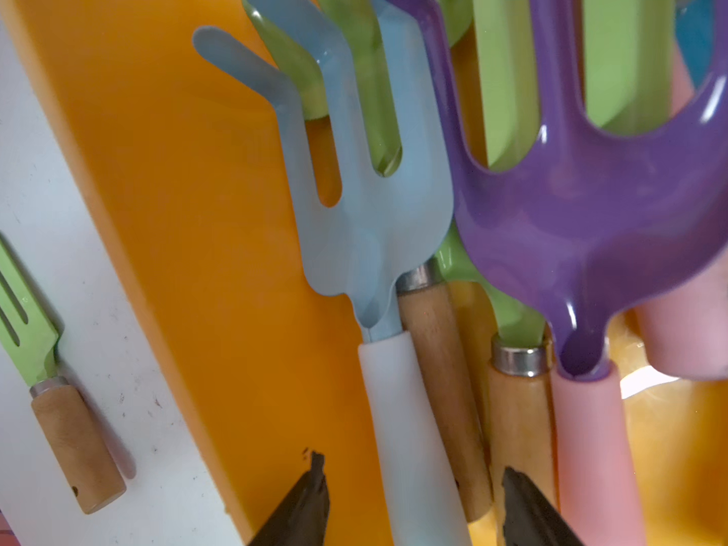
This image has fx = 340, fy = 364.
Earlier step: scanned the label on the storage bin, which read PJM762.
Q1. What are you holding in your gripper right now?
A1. Nothing that I can see

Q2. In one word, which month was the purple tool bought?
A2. Unknown

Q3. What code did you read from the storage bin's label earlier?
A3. PJM762

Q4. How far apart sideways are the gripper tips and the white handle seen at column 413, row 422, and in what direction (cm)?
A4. Right by 0.1 cm

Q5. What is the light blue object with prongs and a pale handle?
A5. A garden hand fork

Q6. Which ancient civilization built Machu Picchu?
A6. The Inca

